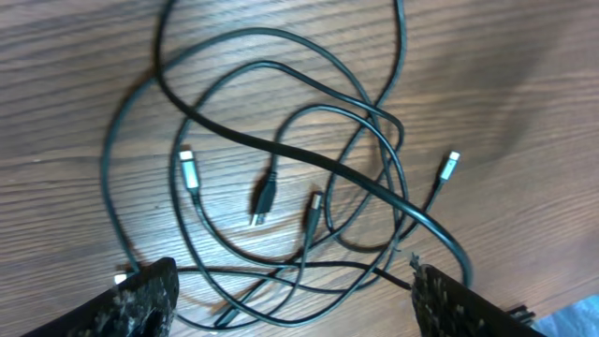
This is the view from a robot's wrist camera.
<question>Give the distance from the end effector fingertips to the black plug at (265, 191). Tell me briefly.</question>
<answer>The black plug at (265, 191) lies roughly 146 mm from the fingertips.</answer>
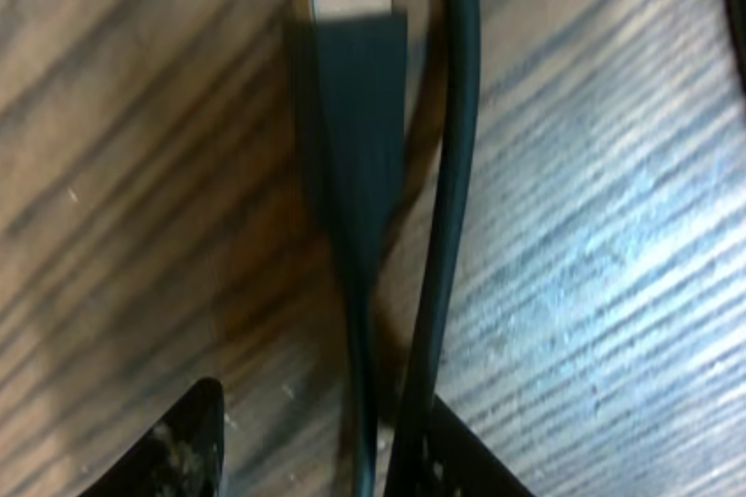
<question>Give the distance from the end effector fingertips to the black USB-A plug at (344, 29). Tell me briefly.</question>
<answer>The black USB-A plug at (344, 29) lies roughly 61 mm from the fingertips.</answer>
